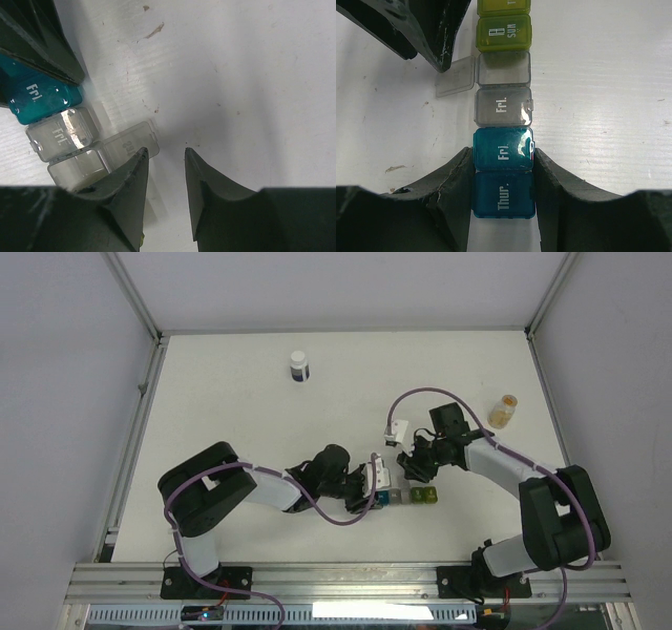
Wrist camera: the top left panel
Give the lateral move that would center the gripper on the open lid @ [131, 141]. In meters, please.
left by 0.028

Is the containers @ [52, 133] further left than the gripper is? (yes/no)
Yes

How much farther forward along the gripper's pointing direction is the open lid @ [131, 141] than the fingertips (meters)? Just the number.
0.013

